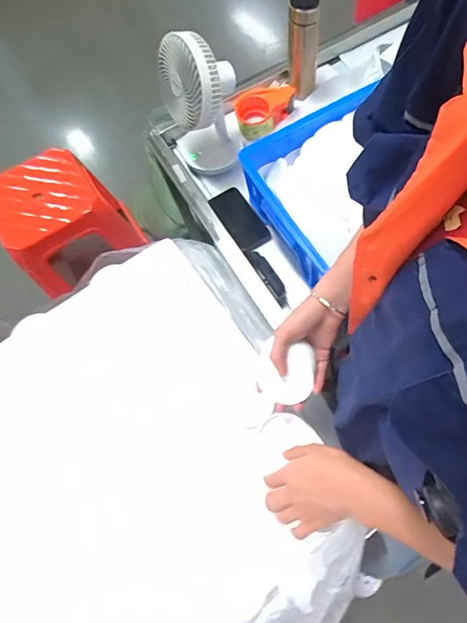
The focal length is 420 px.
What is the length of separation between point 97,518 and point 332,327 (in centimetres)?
47.7

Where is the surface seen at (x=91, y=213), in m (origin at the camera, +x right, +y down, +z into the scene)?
(-0.400, -0.284, 1.203)

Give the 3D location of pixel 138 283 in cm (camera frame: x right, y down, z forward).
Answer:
(-16.1, -5.2, 73.1)

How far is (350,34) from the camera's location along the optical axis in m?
0.942

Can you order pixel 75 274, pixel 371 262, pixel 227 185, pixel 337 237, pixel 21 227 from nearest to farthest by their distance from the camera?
pixel 371 262 < pixel 337 237 < pixel 227 185 < pixel 21 227 < pixel 75 274

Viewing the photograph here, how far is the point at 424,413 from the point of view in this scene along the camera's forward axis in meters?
0.223

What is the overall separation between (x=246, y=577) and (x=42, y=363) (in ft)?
1.445

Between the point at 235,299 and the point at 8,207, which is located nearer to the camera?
the point at 235,299

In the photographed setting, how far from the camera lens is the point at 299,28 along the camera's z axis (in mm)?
768

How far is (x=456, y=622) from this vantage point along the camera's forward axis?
1.224m

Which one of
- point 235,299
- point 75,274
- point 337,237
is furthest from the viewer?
point 75,274

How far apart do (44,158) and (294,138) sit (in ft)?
2.922

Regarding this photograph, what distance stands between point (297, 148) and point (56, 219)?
0.764 m

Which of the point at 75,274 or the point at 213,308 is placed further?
the point at 75,274

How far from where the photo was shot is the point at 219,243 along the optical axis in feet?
2.881

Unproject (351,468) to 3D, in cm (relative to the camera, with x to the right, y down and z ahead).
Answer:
(12.5, 16.3, 44.7)

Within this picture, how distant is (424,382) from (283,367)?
0.301 meters

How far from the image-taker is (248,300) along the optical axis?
0.795 metres

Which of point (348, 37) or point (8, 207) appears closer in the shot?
point (348, 37)

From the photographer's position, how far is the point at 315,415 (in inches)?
27.64

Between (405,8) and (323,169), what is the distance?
0.604m

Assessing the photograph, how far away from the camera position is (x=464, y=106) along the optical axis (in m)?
0.193

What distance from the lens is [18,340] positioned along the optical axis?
2.287 feet
